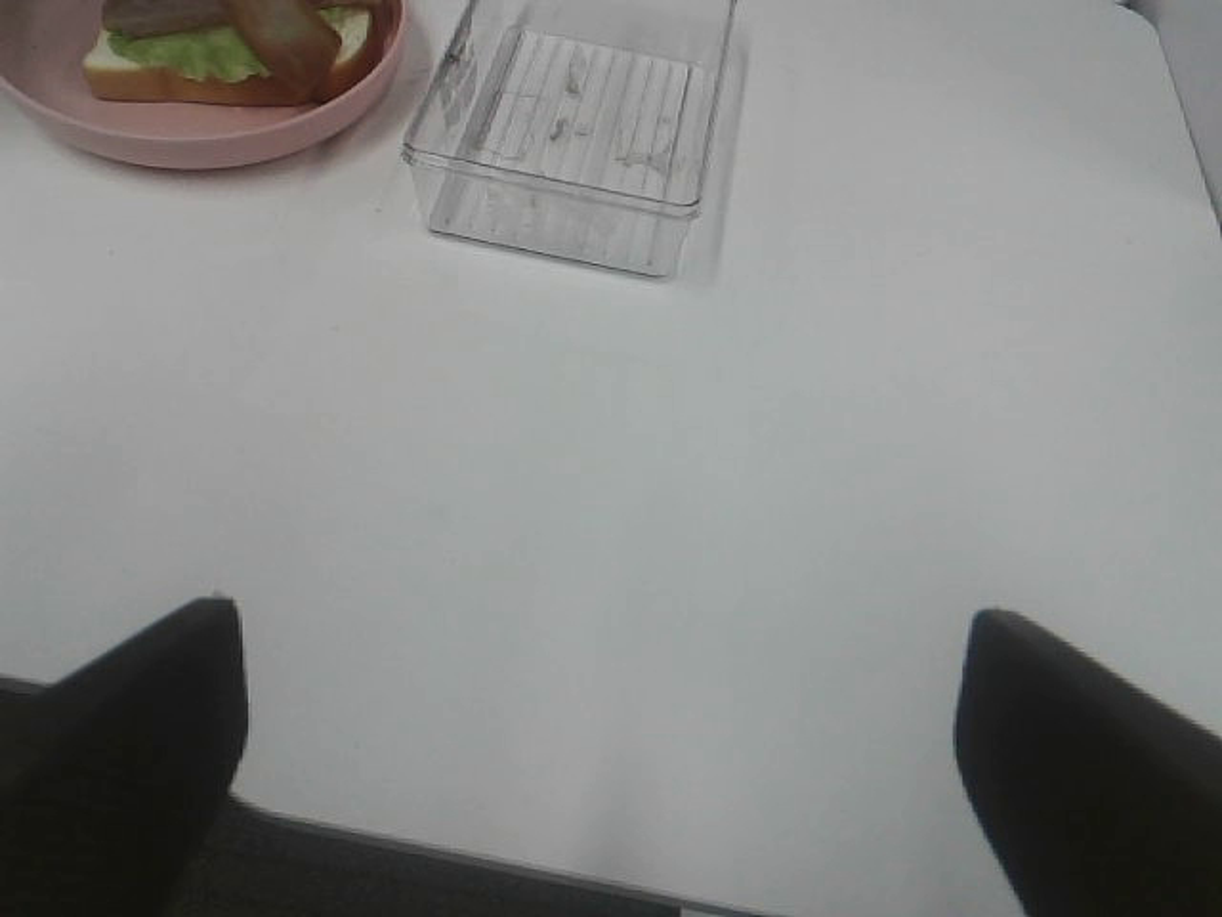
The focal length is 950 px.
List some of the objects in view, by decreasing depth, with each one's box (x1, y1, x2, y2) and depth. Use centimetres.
1. clear plastic container: [403, 0, 737, 277], 49.8 cm
2. pink plate: [0, 0, 407, 170], 48.1 cm
3. green lettuce: [109, 8, 351, 82], 46.1 cm
4. bread slice: [84, 10, 382, 105], 45.5 cm

